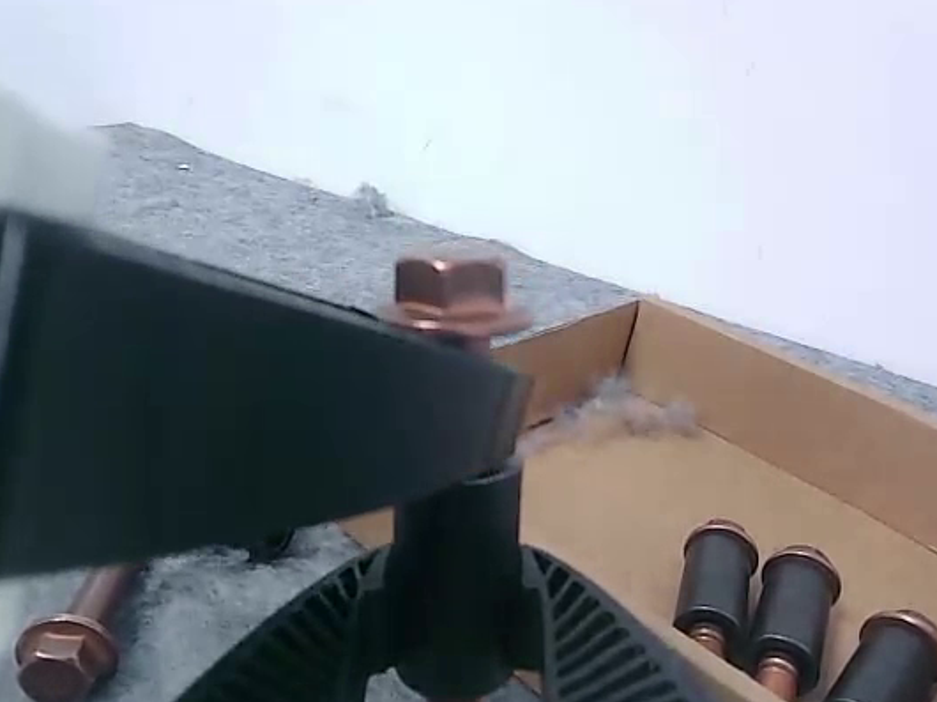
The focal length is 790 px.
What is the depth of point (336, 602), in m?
0.110
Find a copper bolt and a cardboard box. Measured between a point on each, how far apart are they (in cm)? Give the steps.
Copper bolt: pixel (68, 649), depth: about 18.4 cm
Cardboard box: pixel (936, 524), depth: about 29.2 cm
Gap in the image plane: about 25.8 cm
Depth gap = 29.2 - 18.4 = 10.8 cm
Total distance = sqrt(gap in the image plane^2 + depth gap^2) = sqrt(25.8^2 + 10.8^2) = 28.0 cm
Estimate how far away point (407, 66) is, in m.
0.528
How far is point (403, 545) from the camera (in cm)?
11.8
